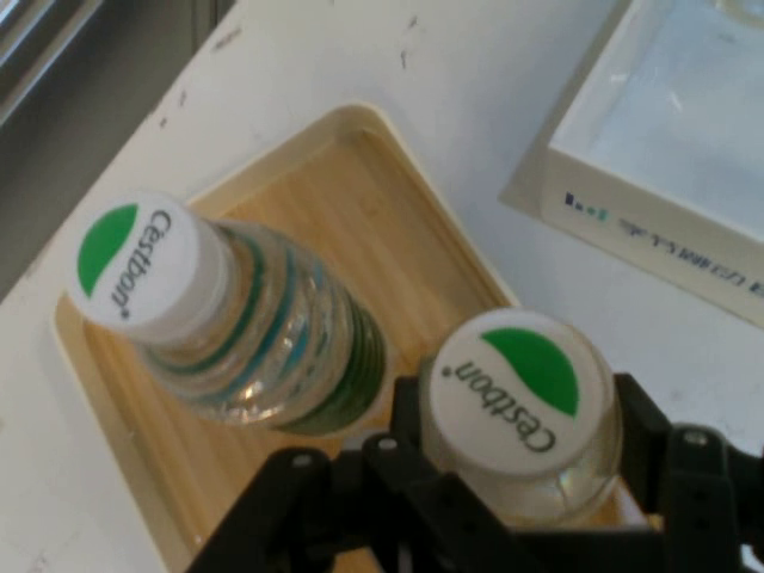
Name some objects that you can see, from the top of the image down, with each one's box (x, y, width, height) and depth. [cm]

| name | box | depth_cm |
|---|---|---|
| white box | [536, 0, 228, 326] | 33.0 |
| wooden tray | [55, 107, 455, 464] | 35.6 |

